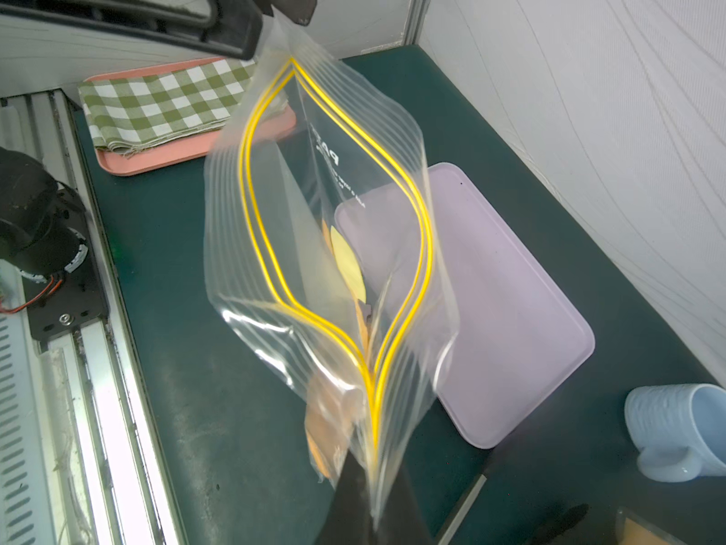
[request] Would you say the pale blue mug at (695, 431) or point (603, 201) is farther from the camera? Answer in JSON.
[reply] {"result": "point (603, 201)"}
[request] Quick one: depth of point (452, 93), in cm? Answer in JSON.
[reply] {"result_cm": 69.7}
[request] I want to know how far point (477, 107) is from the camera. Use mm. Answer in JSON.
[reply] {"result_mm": 693}
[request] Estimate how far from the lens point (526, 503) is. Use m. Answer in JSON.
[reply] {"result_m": 0.364}
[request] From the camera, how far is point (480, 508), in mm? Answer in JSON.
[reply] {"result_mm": 354}
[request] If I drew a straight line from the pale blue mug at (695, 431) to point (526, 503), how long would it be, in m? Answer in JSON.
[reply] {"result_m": 0.213}
